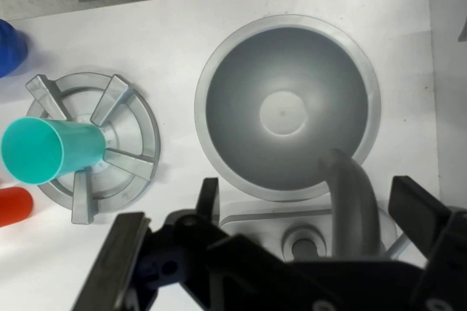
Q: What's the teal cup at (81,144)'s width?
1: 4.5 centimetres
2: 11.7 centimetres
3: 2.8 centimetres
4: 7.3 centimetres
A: 1
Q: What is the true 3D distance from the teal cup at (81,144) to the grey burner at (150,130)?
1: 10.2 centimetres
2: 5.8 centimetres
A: 2
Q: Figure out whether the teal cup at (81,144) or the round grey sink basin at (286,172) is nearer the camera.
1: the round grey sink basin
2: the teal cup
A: 2
